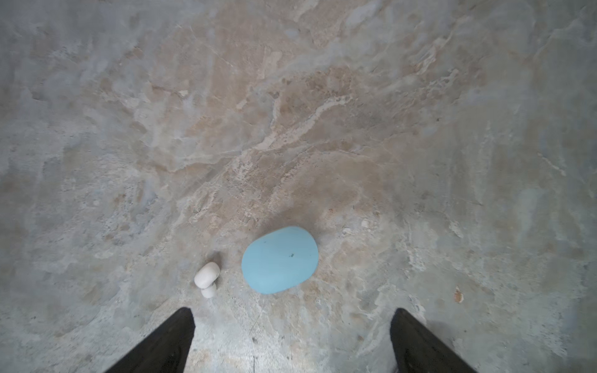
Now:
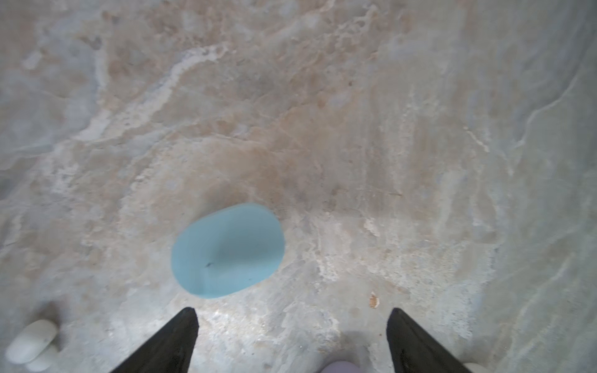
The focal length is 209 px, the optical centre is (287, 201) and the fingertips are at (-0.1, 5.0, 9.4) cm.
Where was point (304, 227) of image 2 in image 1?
[398, 222]
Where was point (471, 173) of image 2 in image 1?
[549, 193]
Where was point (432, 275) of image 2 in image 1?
[516, 281]
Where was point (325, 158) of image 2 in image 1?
[417, 171]
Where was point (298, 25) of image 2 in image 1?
[401, 83]
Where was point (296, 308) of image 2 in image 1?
[388, 289]
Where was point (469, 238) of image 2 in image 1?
[553, 251]
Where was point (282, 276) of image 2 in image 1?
[378, 260]
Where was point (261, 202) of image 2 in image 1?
[367, 199]
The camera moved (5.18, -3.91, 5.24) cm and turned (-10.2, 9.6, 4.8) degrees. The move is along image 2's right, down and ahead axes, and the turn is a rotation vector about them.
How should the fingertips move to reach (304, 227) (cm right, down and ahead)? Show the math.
Same point in image 1: (398, 222)
Lens distortion: small
With the camera's turn undone = (398, 222) rotated by (10.2, -9.6, -4.8) degrees = (356, 177)
Disparity in x = 356 - 304 = 52 px
Pixels from centre = 356 - 287 = 69 px
Depth = (focal length * move right - pixels from centre * move ahead) / disparity = (209 * 5.18 - 69 * 5.24) / 52 = (1082.62 - 361.56) / 52 = 721.06 / 52 = 13.9 cm
Right of the camera = (x - centre x) * depth / focal length = (304 - 287) * 13.9 / 209 = 1.1 cm
Down from the camera = (y - centre y) * depth / focal length = (227 - 201) * 13.9 / 209 = 1.7 cm
From the fingertips = (right, down, depth) - fingertips = (1.1, 1.7, 13.9) - (-0.1, 5.0, 9.4) = (1.2, -3.3, 4.5) cm
Between the fingers? no
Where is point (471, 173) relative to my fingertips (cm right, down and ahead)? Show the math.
Same point in image 1: (549, 193)
Lens distortion: small, but non-square pixels can throw off triangulation
Estimated depth ≈ 14.8 cm
Right of the camera ≈ 13.1 cm
Down from the camera ≈ -1.8 cm
From the fingertips = (right, down, depth) - fingertips = (13.1, -1.8, 14.8) - (-0.1, 5.0, 9.4) = (13.2, -6.8, 5.4) cm
Between the fingers? no
